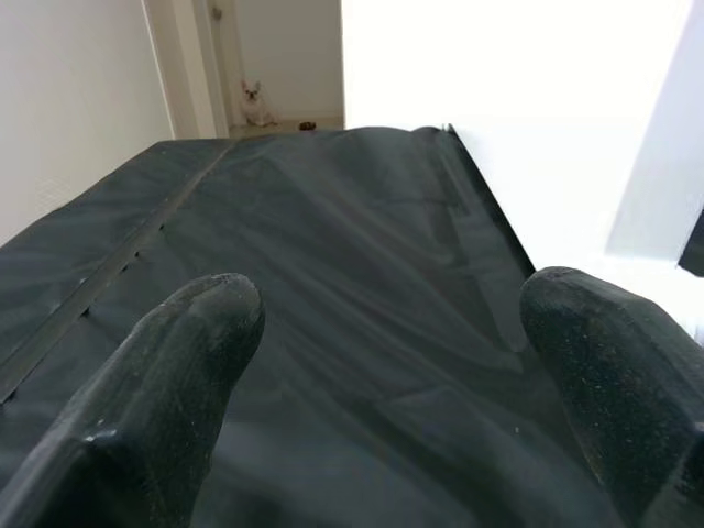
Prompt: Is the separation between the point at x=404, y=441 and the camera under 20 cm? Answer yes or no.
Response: yes

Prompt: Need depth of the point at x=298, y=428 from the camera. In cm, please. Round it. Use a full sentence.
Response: Seen from the camera, the point at x=298, y=428 lies at a depth of 17 cm.

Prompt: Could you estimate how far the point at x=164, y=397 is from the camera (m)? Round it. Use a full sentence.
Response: The point at x=164, y=397 appears at a camera distance of 0.06 m.

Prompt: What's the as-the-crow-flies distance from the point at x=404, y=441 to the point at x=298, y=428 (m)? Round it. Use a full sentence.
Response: A straight line from the point at x=404, y=441 to the point at x=298, y=428 would be 0.04 m long.

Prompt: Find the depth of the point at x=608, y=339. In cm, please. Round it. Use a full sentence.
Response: The point at x=608, y=339 appears at a camera distance of 7 cm.

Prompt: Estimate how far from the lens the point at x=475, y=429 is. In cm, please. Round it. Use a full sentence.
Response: The point at x=475, y=429 lies at roughly 17 cm from the camera.

